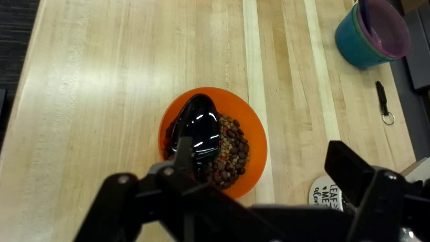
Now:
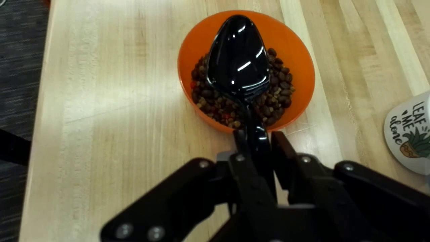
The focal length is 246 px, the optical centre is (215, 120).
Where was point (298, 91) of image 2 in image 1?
[252, 162]
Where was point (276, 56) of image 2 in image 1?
[239, 127]
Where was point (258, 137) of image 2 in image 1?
moved
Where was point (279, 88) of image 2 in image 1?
[237, 157]
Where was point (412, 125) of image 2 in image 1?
[328, 200]
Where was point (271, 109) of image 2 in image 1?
[228, 174]
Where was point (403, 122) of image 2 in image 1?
[322, 196]
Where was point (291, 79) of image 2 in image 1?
[248, 150]
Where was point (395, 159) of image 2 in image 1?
hidden
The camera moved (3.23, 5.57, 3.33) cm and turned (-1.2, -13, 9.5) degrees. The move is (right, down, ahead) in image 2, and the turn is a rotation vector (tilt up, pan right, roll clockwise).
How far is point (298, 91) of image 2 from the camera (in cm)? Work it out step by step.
In image 1: (252, 162)
Lens distortion: small
With the camera's turn undone = (252, 162) rotated by (1.2, 13, -9.5) degrees = (318, 147)
Shift in y = 147 − 91 = 56 px
Pixels from centre = 147 − 120 = 27 px
Depth = (focal length × move down − pixels from centre × move ahead) / shift = (246 × 5.57 − 27 × 3.33) / 56 = (1370.22 − 89.91) / 56 = 1280.31 / 56 = 22.9 cm
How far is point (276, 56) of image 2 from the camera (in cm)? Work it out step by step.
In image 1: (239, 127)
Lens distortion: small
With the camera's turn undone = (239, 127) rotated by (1.2, 13, -9.5) degrees = (298, 113)
Shift in y = 113 − 56 = 57 px
Pixels from centre = 113 − 120 = -7 px
Depth = (focal length × move down − pixels from centre × move ahead) / shift = (246 × 5.57 − (-7) × 3.33) / 57 = (1370.22 − (-23.31)) / 57 = 1393.53 / 57 = 24.4 cm
